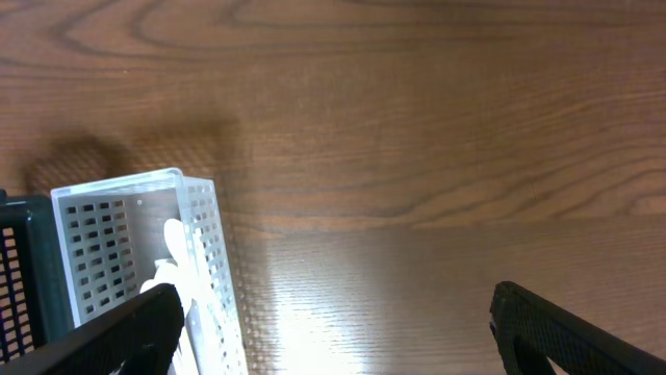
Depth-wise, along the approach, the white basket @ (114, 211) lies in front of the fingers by twenty-four centimetres.
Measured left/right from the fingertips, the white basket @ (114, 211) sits twenty-three centimetres left.
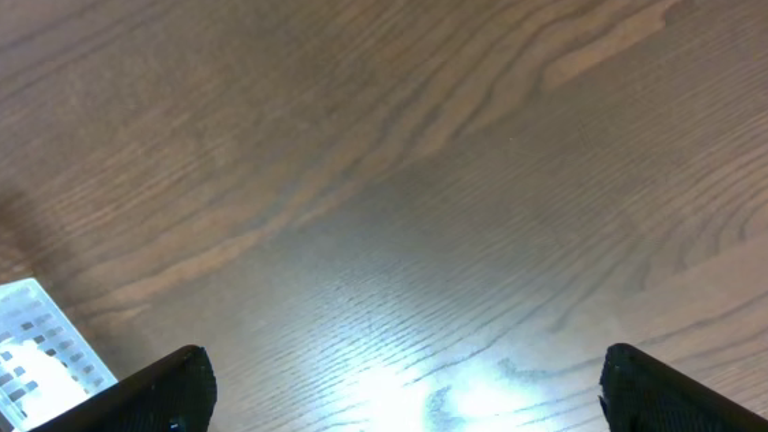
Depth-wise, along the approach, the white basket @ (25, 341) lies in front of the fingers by nineteen centimetres.
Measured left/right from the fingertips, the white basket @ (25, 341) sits twenty-eight centimetres left.
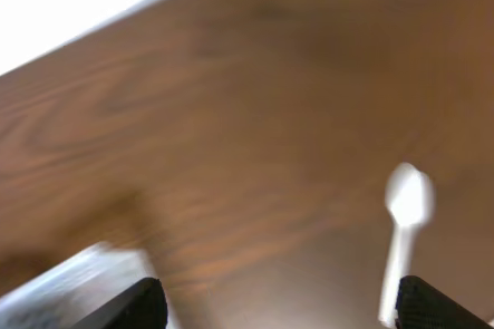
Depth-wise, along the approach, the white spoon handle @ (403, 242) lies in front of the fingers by twenty-five centimetres.
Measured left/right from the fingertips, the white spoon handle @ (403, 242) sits fourteen centimetres right.
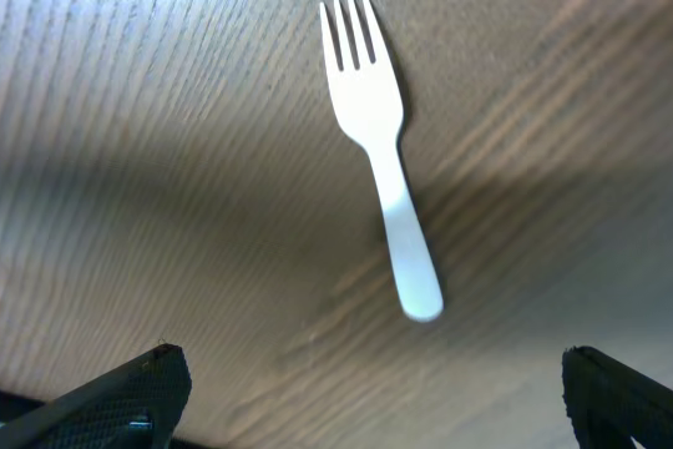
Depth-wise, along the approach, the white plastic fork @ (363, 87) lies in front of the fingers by nine centimetres.
